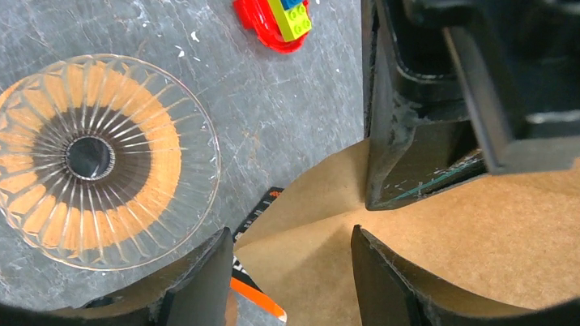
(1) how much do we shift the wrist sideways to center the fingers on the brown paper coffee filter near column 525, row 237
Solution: 8.8 cm to the right to line up with the brown paper coffee filter near column 525, row 237.
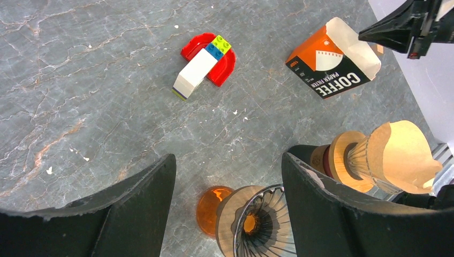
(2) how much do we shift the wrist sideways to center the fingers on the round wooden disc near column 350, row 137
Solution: 19.7 cm to the right to line up with the round wooden disc near column 350, row 137.
